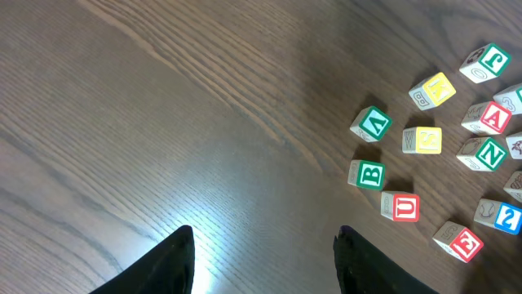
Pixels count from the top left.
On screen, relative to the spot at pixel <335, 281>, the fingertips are higher.
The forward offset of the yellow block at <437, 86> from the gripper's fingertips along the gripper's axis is 9.2 in.
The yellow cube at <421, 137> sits 11.0 in from the gripper's fingertips.
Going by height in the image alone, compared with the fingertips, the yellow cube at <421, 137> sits higher.
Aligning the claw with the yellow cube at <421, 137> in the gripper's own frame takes 7.2 in right and 2.0 in down.
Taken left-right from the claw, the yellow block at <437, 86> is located 8.0 in right.
